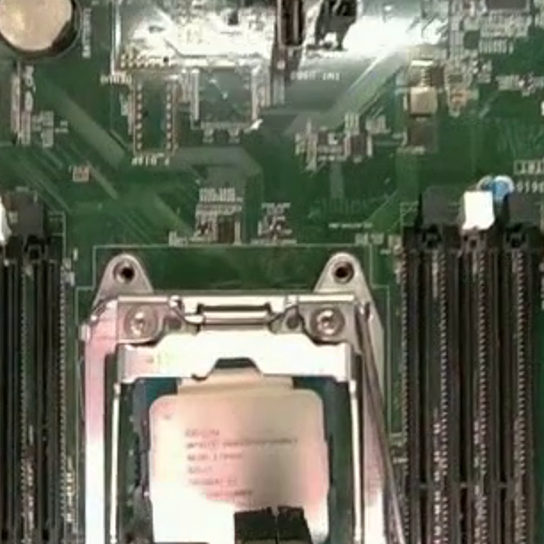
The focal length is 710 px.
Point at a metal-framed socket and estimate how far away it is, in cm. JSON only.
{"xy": [132, 352], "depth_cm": 17.4}
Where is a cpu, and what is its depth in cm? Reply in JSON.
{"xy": [235, 463], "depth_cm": 17.2}
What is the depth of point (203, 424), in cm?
17.3
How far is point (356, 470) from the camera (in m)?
0.18
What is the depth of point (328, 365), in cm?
17.4
